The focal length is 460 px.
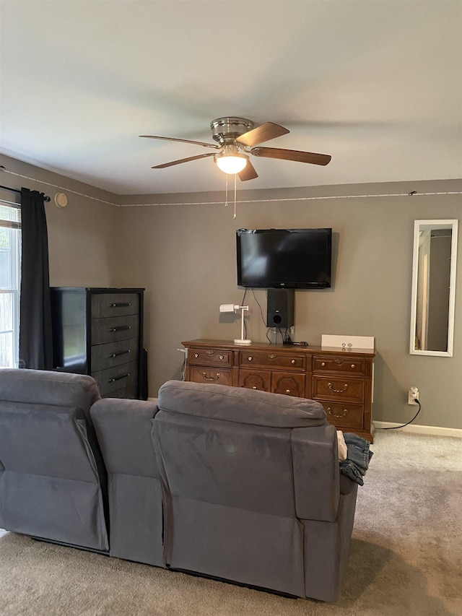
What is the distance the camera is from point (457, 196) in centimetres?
438

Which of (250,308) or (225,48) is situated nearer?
(225,48)

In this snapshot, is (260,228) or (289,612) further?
(260,228)

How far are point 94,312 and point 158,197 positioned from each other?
1805mm

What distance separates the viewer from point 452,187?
4379 mm

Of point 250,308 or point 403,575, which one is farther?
point 250,308

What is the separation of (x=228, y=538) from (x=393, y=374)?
3079 mm

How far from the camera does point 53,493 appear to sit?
233 cm

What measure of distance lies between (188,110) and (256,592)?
2.59 metres

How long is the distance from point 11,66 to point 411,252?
3727mm

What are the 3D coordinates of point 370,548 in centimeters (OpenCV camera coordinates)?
(76, 131, 249)

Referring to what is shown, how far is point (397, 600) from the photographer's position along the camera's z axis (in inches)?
81.7

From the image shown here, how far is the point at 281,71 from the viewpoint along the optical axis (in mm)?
2219

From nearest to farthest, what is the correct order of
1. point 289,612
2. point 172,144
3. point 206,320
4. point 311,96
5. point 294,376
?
point 289,612
point 311,96
point 172,144
point 294,376
point 206,320

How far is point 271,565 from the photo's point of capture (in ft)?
6.54

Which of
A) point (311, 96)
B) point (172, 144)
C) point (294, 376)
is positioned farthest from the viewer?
point (294, 376)

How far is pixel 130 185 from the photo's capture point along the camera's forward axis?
16.1 ft

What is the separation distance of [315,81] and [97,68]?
42.8 inches

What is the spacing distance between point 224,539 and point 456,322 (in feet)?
11.0

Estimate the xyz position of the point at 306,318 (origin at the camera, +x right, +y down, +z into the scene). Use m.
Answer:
(0.80, 0.12, 4.88)

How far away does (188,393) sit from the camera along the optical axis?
6.61ft

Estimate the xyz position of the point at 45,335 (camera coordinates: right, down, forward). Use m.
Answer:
(-1.66, 0.25, 4.11)

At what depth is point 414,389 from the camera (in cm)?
452
